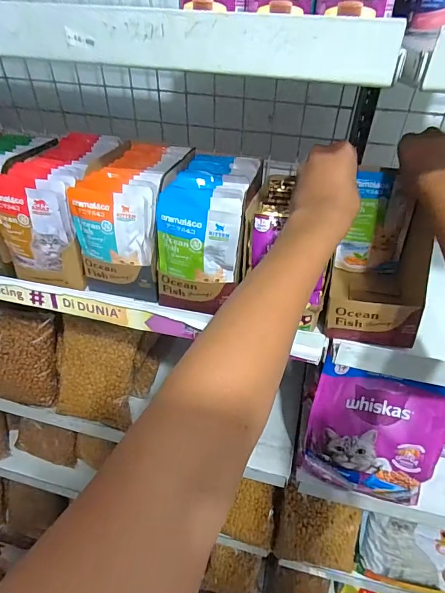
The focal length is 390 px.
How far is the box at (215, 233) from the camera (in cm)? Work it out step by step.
Opposite edges: (217, 155), (182, 309)
Real span ≈ 20.8 cm
Apparent span = √((217 − 182)² + (309 − 155)²) = 158 px
Depth = focal length × real span ÷ apparent span = 390 × 20.8 ÷ 158 = 51.3 cm
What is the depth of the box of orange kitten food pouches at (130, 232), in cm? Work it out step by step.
Opposite edges: (141, 143), (102, 291)
Real span ≈ 21.5 cm
Apparent span = √((141 − 102)² + (291 − 143)²) = 153 px
Depth = focal length × real span ÷ apparent span = 390 × 21.5 ÷ 153 = 54.8 cm
